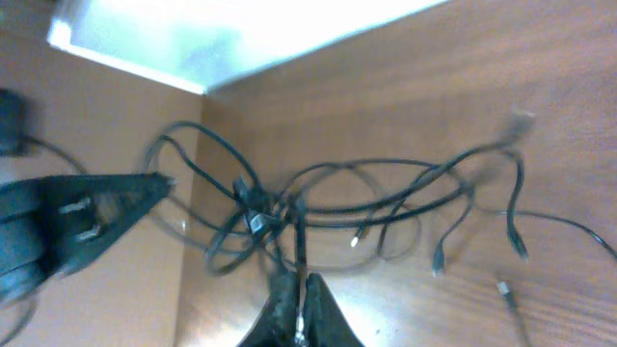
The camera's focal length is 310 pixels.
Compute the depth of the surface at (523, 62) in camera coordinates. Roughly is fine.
The depth is 374 mm.
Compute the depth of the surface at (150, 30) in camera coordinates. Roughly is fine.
Roughly 649 mm.
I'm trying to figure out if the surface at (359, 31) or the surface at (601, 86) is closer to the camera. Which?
The nearer one is the surface at (601, 86).
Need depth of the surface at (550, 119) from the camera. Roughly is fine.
The depth is 348 mm.
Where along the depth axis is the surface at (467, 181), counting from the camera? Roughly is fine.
I'd say 403 mm.
